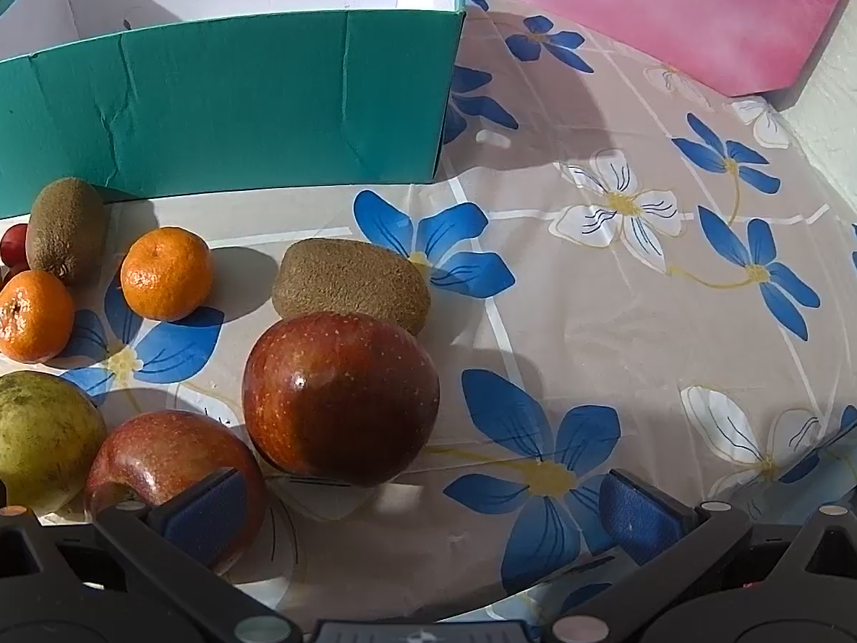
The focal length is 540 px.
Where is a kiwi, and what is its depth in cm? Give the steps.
Location: (324, 275)
Opposite edges: (277, 274), (428, 292)
Apparent size = √((428 − 277)² + (292 − 274)²) = 152 px
Physical size ≈ 6.5 cm
Distance from the camera = focal length × physical size ÷ apparent size = 540 × 6.5 ÷ 152 = 23.1 cm
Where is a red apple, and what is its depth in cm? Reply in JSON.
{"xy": [340, 395], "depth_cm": 16.3}
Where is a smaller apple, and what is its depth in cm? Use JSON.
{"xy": [14, 239], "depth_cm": 22.7}
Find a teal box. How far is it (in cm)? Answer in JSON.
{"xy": [259, 49], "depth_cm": 19.9}
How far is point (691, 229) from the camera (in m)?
0.318
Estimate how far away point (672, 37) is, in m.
0.419
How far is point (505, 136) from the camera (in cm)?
33.3
